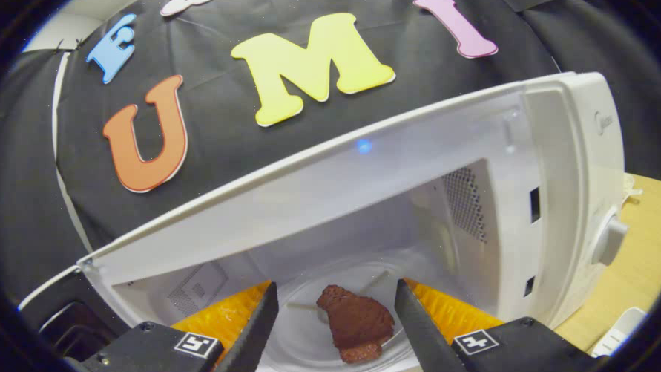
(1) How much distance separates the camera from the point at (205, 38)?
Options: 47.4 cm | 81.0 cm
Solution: 47.4 cm
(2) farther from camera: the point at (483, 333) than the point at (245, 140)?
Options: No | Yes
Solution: No
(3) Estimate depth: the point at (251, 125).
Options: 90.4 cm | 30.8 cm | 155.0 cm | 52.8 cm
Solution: 52.8 cm
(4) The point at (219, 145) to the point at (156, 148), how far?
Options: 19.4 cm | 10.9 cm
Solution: 19.4 cm
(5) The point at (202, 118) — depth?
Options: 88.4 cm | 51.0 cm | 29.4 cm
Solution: 51.0 cm
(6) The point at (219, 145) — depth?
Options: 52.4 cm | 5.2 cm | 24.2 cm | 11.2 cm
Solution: 52.4 cm
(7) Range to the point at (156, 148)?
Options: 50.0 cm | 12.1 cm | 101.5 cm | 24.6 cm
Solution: 50.0 cm
